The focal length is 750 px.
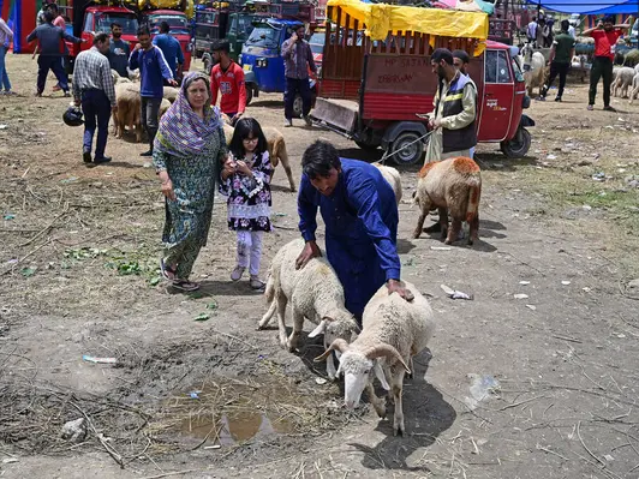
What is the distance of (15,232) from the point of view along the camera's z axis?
7.95 meters

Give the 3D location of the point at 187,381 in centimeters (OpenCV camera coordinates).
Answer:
(-88, 95, 507)

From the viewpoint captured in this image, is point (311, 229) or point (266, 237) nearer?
point (311, 229)

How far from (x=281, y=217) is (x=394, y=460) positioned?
517 centimetres

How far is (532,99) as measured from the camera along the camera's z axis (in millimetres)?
21303

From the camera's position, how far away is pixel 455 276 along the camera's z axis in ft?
23.7

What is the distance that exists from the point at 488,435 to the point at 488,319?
180 centimetres

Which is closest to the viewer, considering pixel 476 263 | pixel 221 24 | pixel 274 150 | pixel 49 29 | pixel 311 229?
pixel 311 229

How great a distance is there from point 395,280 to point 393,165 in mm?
7924

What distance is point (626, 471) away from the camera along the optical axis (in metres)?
4.22

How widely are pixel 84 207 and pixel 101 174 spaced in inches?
69.7

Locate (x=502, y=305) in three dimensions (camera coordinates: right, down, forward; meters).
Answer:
(1.59, 0.57, 6.56)

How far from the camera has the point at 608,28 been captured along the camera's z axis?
18.4 m

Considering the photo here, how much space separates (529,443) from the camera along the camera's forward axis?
4420 mm

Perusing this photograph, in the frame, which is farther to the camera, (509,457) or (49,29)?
(49,29)

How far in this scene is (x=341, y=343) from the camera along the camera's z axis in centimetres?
432

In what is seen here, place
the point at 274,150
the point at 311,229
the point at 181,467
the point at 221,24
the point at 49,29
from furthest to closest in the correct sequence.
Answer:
1. the point at 221,24
2. the point at 49,29
3. the point at 274,150
4. the point at 311,229
5. the point at 181,467

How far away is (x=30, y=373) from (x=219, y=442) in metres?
1.44

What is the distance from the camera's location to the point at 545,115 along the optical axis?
17945 millimetres

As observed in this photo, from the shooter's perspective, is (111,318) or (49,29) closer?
(111,318)

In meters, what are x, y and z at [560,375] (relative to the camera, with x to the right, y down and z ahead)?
(1.70, 0.96, 5.31)

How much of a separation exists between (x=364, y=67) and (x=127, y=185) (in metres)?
3.98

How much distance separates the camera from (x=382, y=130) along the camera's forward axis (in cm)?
1201
